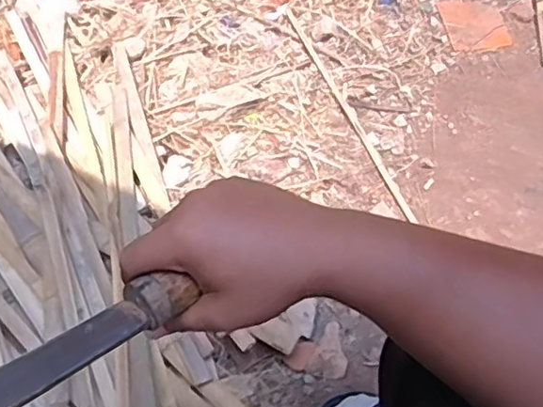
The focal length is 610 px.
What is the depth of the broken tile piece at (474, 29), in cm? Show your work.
Opposite edges: (437, 3), (512, 44)
Actual span ≈ 17.9 cm
Apparent span = √((512 - 437)² + (44 - 3)²) = 85 px
Distance = focal length · actual span / apparent span = 610 · 17.9 / 85 = 128.5 cm
